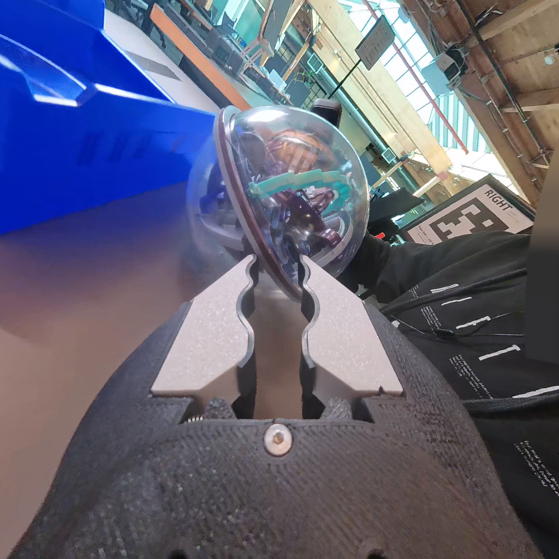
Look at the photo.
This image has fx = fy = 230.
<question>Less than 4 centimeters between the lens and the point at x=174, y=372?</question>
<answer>No.</answer>
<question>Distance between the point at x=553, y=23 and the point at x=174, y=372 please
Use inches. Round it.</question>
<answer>206 inches.</answer>
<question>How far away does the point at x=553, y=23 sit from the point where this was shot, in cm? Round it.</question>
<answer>278 centimeters.</answer>
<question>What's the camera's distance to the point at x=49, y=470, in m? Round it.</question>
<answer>0.10 meters.</answer>
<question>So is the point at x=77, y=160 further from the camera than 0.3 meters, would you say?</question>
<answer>No.</answer>
